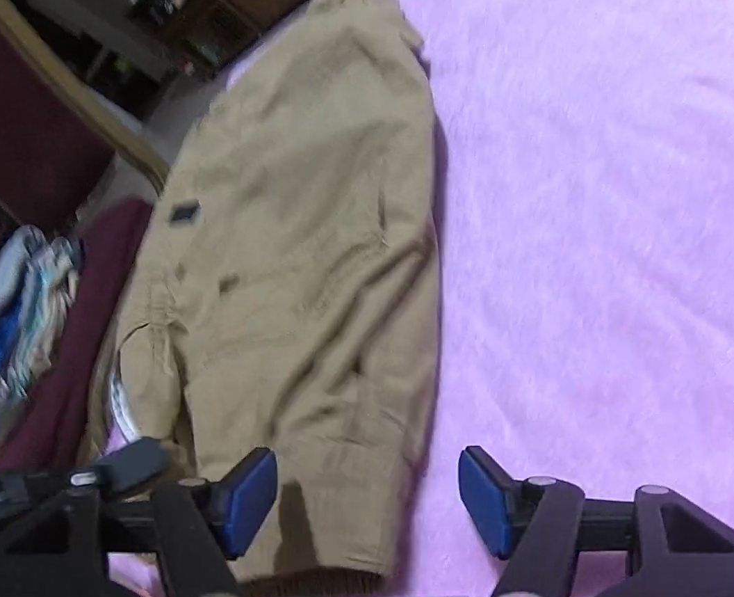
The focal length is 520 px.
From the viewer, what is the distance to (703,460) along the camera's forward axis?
116mm

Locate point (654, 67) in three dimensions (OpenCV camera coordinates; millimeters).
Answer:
(131, -109, 194)

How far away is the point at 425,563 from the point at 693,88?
0.708 ft

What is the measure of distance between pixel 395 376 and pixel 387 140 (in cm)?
13.2

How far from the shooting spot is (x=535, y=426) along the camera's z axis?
0.513 ft

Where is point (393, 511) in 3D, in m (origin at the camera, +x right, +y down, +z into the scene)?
(0.009, 0.070, 0.161)

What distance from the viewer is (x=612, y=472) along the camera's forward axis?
0.435 ft

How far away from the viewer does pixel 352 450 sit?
7.02 inches

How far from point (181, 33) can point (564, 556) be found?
2685 mm

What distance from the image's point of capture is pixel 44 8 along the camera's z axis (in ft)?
10.087

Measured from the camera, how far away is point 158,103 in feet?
11.054

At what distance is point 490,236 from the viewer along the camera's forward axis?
214 millimetres

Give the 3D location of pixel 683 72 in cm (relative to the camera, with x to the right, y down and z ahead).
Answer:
(13.8, -10.2, 18.2)

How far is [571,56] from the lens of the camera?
0.234 meters

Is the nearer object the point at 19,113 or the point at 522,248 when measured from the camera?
the point at 522,248

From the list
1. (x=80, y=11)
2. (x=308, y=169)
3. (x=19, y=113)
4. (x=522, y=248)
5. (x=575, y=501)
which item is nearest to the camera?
(x=575, y=501)

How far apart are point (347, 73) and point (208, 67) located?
2.435m

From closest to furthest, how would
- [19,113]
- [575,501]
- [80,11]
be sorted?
1. [575,501]
2. [19,113]
3. [80,11]

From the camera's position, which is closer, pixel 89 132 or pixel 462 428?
pixel 462 428

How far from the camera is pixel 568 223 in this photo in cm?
19.0

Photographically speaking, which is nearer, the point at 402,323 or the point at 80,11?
the point at 402,323

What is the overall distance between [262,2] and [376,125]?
2200 millimetres

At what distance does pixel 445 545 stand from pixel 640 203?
0.141m
